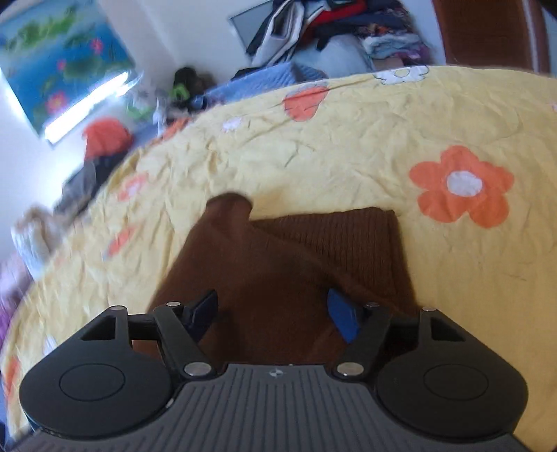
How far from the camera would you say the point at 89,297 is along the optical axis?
29.1 centimetres

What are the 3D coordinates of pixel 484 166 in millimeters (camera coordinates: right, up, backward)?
(182, 58, -167)

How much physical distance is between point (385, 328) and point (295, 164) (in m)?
0.24

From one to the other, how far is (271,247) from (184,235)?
0.518 ft

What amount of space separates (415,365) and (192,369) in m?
0.06

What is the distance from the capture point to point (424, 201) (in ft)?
0.58

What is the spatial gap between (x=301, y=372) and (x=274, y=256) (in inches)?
3.90

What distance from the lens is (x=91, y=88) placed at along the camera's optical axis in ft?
5.30

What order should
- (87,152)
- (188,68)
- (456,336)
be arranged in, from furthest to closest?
(188,68), (87,152), (456,336)

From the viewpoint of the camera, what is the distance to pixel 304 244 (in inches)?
6.25

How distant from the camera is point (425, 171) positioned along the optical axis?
0.643ft

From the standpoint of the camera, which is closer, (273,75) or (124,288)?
(124,288)

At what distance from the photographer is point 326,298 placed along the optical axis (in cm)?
12.8

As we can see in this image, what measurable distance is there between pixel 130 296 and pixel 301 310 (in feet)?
0.71

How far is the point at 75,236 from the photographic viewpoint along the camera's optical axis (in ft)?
1.58

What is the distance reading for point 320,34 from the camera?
1338 mm

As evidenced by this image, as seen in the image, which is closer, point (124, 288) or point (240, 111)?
point (124, 288)

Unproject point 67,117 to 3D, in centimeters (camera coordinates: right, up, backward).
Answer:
(-175.6, 97.5, -148.4)

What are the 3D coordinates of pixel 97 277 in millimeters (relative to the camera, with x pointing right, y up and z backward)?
(-262, -66, -314)

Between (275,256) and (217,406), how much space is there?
112mm

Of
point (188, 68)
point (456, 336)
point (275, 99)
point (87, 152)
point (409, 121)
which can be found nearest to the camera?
point (456, 336)

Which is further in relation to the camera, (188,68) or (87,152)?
(188,68)

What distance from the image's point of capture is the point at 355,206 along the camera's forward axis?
0.21 metres
